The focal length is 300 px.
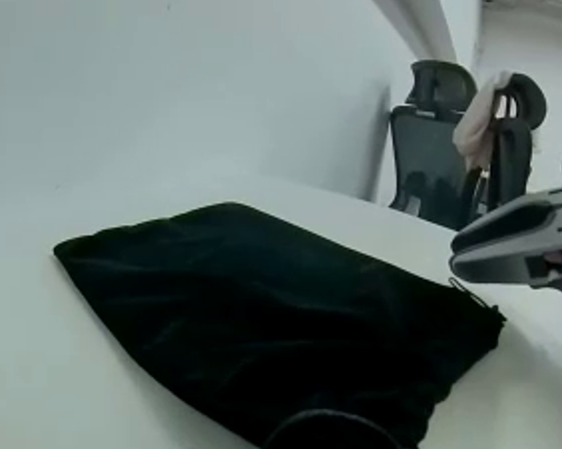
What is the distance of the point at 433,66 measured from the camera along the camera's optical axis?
3.327ft

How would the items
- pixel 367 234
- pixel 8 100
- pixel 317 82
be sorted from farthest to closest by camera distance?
pixel 317 82
pixel 367 234
pixel 8 100

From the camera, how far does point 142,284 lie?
0.215 m

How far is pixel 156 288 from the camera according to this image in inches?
8.36

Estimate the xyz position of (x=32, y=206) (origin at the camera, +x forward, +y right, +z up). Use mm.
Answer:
(292, -284, 40)

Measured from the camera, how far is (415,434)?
141mm

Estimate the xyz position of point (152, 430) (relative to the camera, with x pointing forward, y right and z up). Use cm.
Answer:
(11.8, -6.4, -10.1)

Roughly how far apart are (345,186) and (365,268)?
80.1cm

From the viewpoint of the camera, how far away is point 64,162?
0.318 metres

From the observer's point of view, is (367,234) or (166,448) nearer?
(166,448)

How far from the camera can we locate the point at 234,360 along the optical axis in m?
0.161

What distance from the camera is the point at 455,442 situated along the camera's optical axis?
140 millimetres

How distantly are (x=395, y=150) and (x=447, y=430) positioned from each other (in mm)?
1267

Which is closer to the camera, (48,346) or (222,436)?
(222,436)

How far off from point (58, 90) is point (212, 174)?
0.285m

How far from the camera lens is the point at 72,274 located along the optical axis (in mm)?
224

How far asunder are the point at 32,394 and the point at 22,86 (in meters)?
0.316

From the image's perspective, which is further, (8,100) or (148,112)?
(148,112)

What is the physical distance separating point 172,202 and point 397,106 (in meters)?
1.094

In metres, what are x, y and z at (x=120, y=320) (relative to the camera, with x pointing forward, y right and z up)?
(0.182, -0.112, -0.062)

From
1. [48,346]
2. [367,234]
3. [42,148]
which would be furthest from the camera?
[367,234]

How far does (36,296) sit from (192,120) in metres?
0.356

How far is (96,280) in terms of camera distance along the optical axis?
0.216 meters
